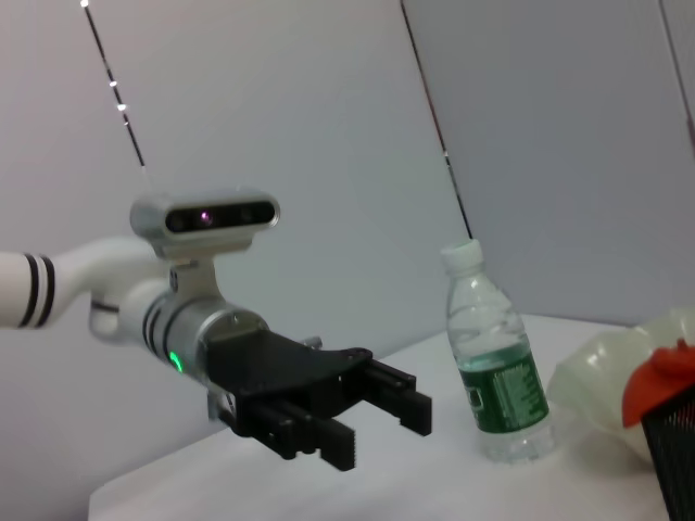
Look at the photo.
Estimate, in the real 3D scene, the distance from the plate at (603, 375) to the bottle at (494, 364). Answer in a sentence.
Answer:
Measured in 3D, the distance from the plate at (603, 375) to the bottle at (494, 364) is 0.113 metres.
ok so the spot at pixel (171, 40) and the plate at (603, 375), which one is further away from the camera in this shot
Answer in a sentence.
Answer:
Of the pair the spot at pixel (171, 40) and the plate at (603, 375), the one farther out is the spot at pixel (171, 40).
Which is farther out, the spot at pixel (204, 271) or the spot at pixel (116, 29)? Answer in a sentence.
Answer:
Comparing how far the spot at pixel (204, 271) and the spot at pixel (116, 29) are from the camera, the farther is the spot at pixel (116, 29).
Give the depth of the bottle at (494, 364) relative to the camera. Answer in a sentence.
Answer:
In this image, the depth of the bottle at (494, 364) is roughly 0.509 metres.
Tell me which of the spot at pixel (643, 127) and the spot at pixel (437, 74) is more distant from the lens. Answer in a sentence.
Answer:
For the spot at pixel (643, 127) versus the spot at pixel (437, 74), the deeper object is the spot at pixel (437, 74).
